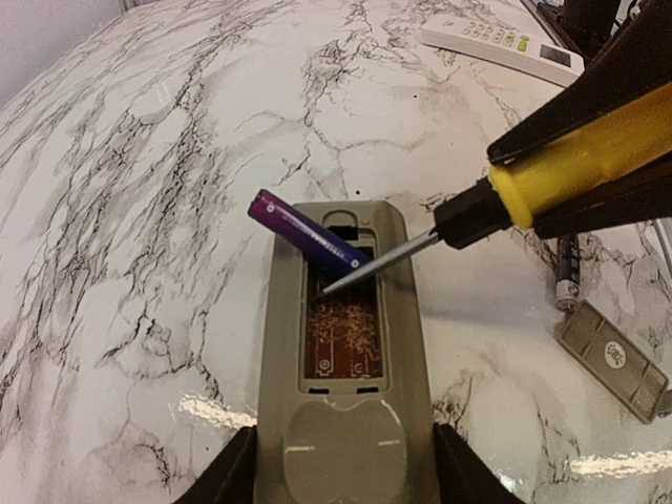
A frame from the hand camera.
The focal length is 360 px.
Estimate the depth separation of the spot at (146,163) relative to the spot at (148,350). No need to be exact.
64mm
Camera-to-spot at (558,245) range? No need to be exact.
132mm
Can you tell me which is farther away, the spot at (540,465) or the spot at (124,246)?
the spot at (124,246)
